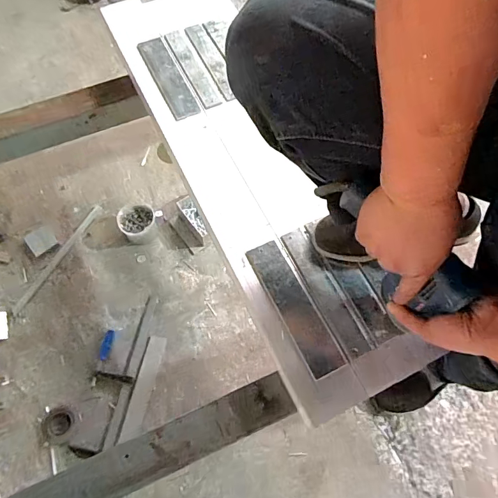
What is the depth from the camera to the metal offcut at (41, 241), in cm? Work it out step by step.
Edge pixels: (28, 248), (54, 232)
True size across the line of sight ~ 10.1 cm
Size in pixels = sqrt((54 - 28)**2 + (248 - 232)**2) = 31 px
Focal length ~ 390 px
Depth = focal length * true size / size in pixels = 390 * 10.1 / 31 = 127.1 cm
